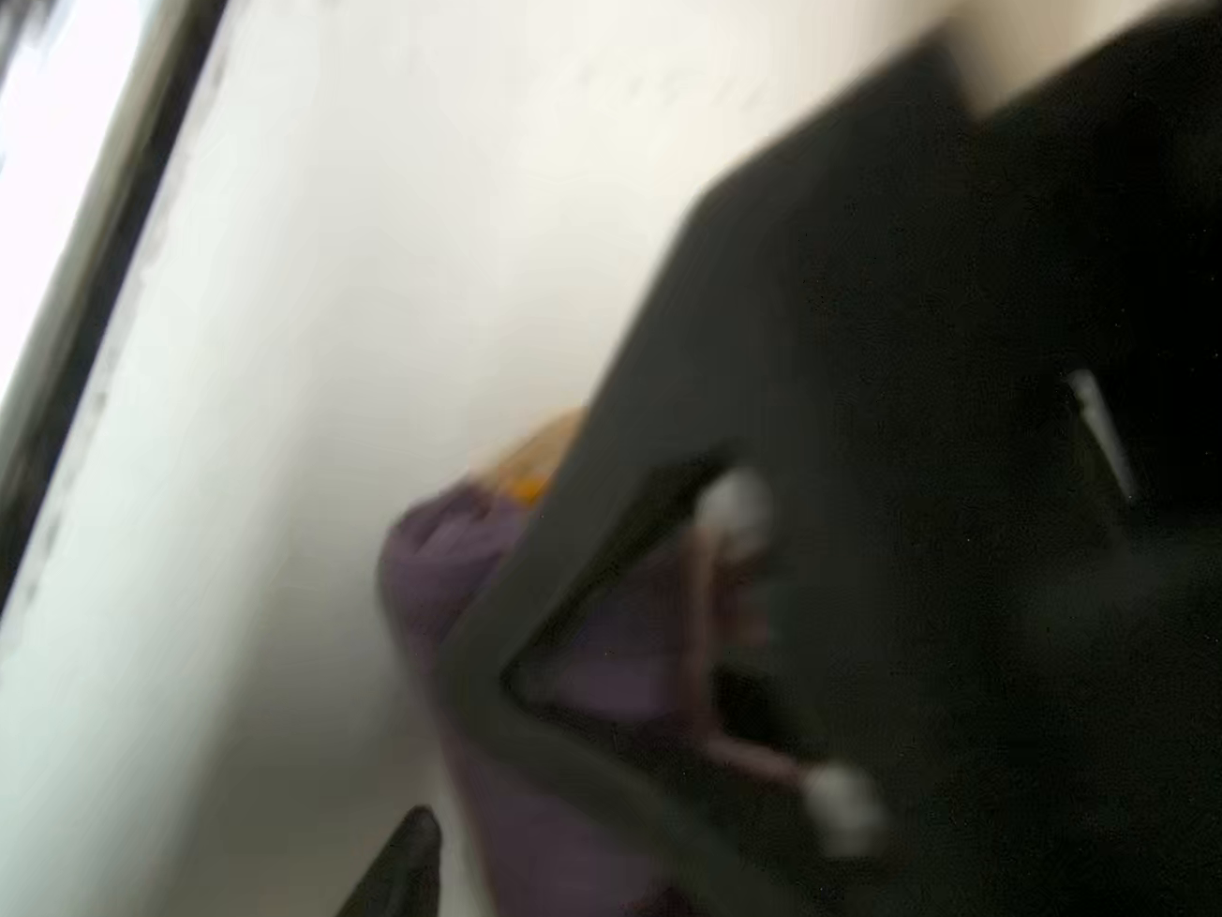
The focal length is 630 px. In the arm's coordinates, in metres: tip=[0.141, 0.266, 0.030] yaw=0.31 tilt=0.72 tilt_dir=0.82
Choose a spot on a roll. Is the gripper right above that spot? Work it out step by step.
Roll: at (534, 851)
Spot straight below the gripper: (572, 834)
Error right in the image ≈ -0.008 m
Error up in the image ≈ 0.004 m
Image right, in the arm's axes = (cos(yaw), sin(yaw)) = (cos(0.31), sin(0.31)) = (0.952, 0.305)
Image up, in the arm's axes = (-sin(yaw), cos(yaw)) = (-0.305, 0.952)
Move = error right × image right + error up × image up = -0.008 × (0.952, 0.305) + 0.004 × (-0.305, 0.952) = (-0.009, 0.001) m
Goal = tip + move = (0.141, 0.266) + (-0.009, 0.001) = (0.132, 0.267) m
Length of the move = √((-0.009)² + 0.001²) = 0.009 m
Lined up (within 0.02 m)? 0.009 < 0.02, so yes
